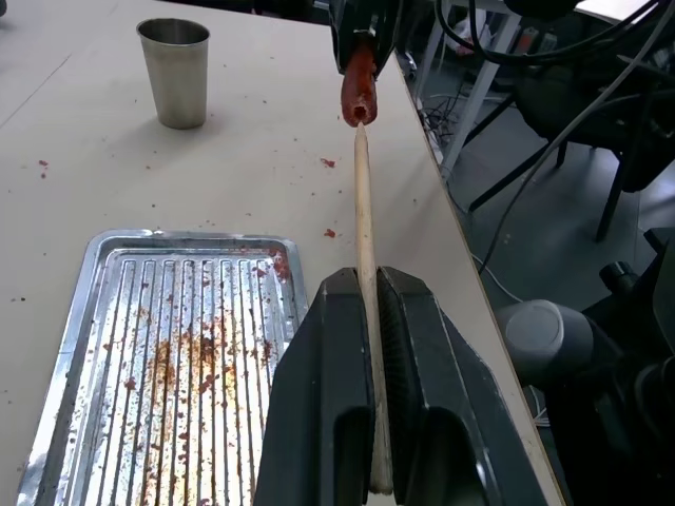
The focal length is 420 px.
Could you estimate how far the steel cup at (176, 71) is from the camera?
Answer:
361 millimetres
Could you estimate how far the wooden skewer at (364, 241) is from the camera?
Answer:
103 millimetres
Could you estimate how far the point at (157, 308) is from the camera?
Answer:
249 millimetres
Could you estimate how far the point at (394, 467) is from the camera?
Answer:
69 millimetres
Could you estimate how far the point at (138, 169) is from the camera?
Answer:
344 millimetres
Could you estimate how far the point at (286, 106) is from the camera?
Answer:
445 millimetres
